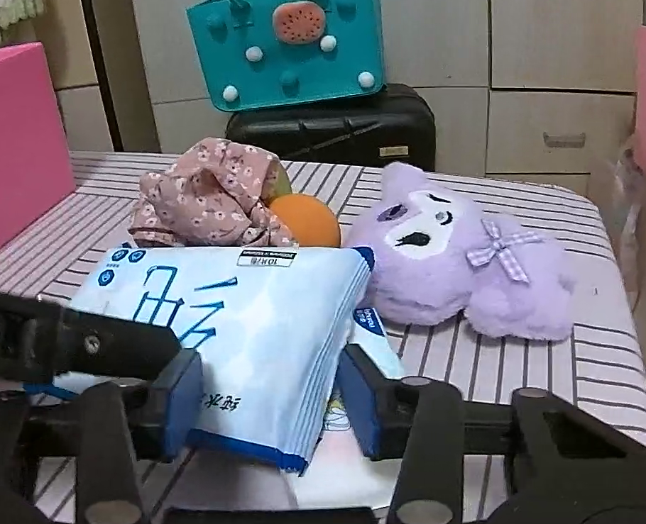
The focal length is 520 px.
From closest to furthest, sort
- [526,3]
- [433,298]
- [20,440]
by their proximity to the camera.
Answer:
[20,440]
[433,298]
[526,3]

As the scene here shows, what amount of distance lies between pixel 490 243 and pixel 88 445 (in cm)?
17.0

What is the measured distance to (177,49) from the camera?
96.8cm

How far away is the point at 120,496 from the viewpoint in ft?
0.20

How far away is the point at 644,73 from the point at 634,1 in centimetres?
23.3

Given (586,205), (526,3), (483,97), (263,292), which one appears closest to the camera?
(263,292)

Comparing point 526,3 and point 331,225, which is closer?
point 331,225

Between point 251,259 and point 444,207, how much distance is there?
8.5 cm

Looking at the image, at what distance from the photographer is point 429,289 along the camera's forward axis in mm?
197

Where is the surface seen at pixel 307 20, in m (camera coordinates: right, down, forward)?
(-0.018, -0.367, 0.749)

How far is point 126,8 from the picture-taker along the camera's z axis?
1123mm

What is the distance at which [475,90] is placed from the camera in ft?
3.25

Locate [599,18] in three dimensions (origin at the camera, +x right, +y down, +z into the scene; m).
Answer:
(0.567, -0.476, 0.875)

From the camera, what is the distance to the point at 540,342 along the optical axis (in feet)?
0.66

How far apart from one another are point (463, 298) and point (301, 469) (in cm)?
9.4

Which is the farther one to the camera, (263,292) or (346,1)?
(346,1)

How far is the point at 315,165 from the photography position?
354mm

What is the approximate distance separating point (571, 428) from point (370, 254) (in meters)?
0.12

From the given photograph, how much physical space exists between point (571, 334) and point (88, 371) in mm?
183

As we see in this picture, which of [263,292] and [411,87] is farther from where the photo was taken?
[411,87]

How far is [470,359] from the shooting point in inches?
7.78

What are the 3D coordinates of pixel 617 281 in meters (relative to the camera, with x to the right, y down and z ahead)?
(0.145, 0.011, 0.232)

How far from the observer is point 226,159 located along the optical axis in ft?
0.74
